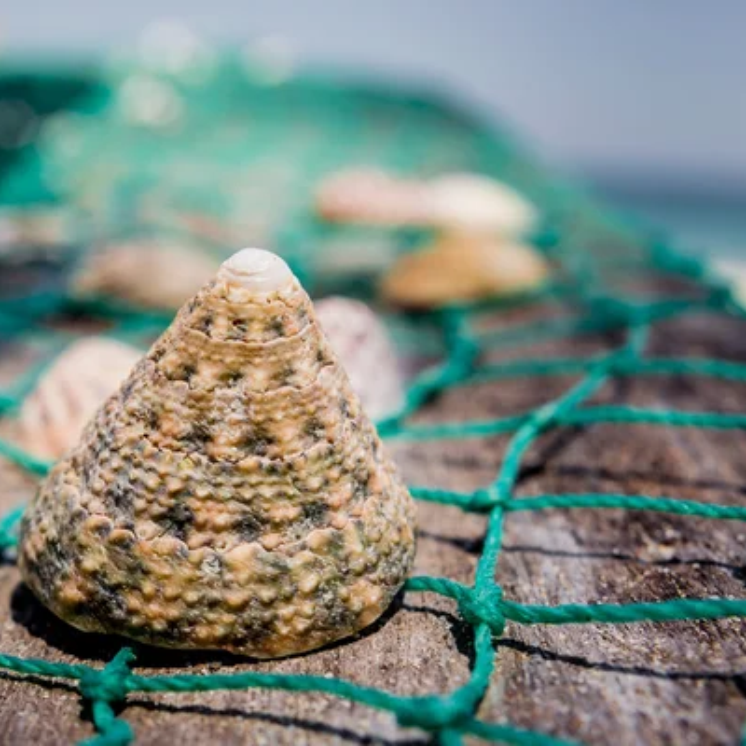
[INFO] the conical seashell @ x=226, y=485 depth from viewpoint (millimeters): 126
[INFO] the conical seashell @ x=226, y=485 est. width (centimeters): 4.2
